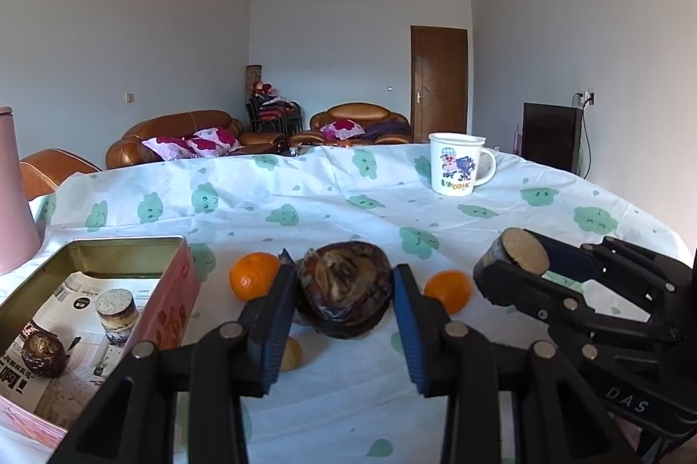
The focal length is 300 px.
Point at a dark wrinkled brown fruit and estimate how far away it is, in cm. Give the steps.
Location: (345, 296)
Edges: (299, 290), (392, 289)
Span in pixels = √((392 - 299)² + (290 - 289)²) = 93 px
Actual span ≈ 3.5 cm
Depth = focal length × actual span / span in pixels = 300 × 3.5 / 93 = 11.3 cm
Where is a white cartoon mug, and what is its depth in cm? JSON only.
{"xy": [456, 163], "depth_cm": 46.3}
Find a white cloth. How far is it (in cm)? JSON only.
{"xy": [333, 417], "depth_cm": 13.0}
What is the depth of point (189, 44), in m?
3.003
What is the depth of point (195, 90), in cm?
328.3
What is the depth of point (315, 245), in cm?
32.6
